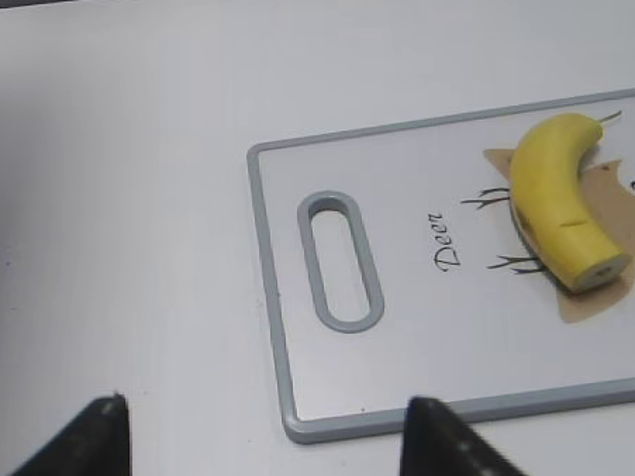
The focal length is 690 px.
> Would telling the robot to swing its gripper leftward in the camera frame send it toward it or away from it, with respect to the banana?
away from it
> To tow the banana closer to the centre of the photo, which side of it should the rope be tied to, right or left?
left
